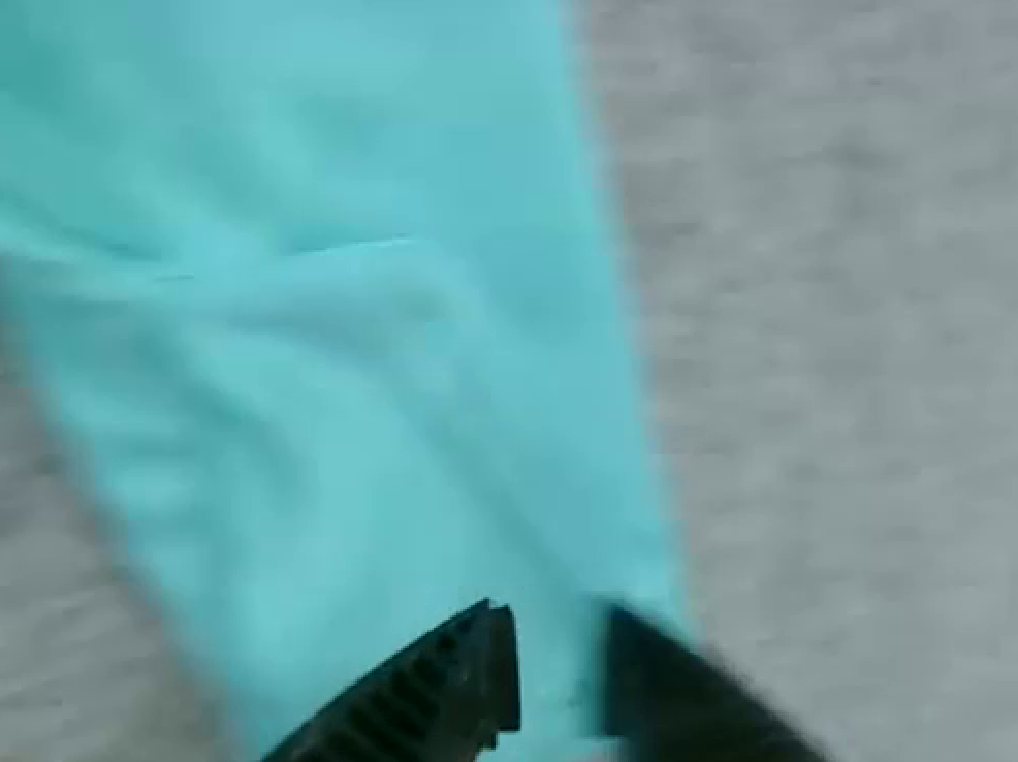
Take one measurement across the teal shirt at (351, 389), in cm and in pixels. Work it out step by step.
Actual size ≈ 12.1 cm
Opposite edges: (66, 446), (633, 333)
Apparent size = √((633 − 66)² + (446 − 333)²) = 578 px
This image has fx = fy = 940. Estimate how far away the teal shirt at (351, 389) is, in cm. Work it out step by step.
Depth = focal length × actual size ÷ apparent size = 940 × 12.1 ÷ 578 = 19.7 cm
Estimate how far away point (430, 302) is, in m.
0.188
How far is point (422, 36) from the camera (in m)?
0.171
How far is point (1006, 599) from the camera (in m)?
0.394
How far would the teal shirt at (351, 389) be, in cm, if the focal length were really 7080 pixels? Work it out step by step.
Depth = focal length × actual size ÷ apparent size = 7080 × 12.1 ÷ 578 = 148.2 cm
